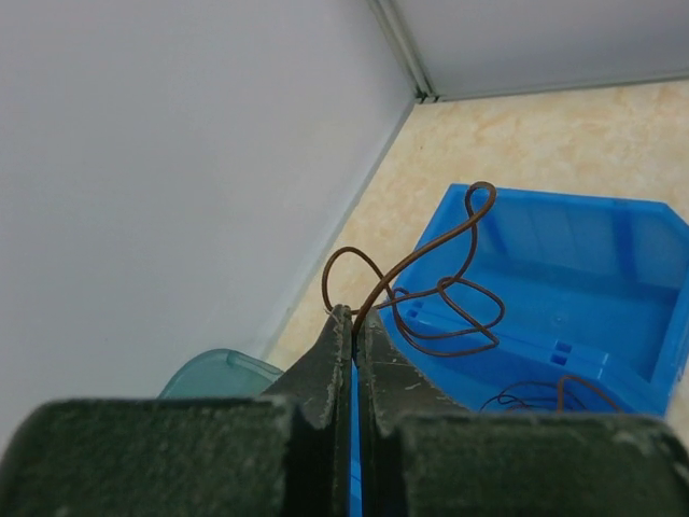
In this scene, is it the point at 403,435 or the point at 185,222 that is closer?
the point at 403,435

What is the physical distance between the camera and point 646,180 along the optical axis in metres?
0.514

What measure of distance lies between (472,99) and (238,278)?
0.487 metres

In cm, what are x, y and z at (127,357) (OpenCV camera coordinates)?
(-25.2, 11.5, 54.5)

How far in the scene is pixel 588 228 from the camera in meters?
0.427

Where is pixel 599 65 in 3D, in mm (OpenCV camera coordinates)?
(374, -283, 666)

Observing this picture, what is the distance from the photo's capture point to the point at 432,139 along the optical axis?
0.751 meters

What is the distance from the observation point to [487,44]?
2.424ft

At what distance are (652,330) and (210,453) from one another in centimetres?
48.9

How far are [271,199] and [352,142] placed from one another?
19.1 cm

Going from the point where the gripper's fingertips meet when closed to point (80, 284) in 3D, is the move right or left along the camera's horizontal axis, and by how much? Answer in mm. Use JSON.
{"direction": "left", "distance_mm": 283}

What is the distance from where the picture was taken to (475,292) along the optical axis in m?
0.538

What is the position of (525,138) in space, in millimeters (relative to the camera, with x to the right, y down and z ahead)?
(256, -169, 647)

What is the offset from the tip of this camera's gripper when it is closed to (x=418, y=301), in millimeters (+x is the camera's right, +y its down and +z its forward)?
(66, 21, 288)

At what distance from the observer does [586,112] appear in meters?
0.616

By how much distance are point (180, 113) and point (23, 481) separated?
0.577 meters

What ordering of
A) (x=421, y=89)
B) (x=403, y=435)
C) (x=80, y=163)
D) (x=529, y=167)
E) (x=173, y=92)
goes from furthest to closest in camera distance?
(x=421, y=89), (x=529, y=167), (x=173, y=92), (x=80, y=163), (x=403, y=435)

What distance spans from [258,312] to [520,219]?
385 millimetres

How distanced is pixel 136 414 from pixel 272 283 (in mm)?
661

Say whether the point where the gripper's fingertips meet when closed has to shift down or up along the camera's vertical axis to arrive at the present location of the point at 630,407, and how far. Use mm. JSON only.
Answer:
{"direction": "down", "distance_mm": 87}

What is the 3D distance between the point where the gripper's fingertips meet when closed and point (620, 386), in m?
0.269

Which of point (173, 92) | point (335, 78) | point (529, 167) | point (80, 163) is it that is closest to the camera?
point (80, 163)

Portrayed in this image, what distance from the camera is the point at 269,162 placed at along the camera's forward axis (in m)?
0.655

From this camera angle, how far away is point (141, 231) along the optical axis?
53.7 centimetres

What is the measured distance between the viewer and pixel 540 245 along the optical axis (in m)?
0.488

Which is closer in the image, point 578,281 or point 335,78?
point 578,281

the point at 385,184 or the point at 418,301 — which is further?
the point at 385,184
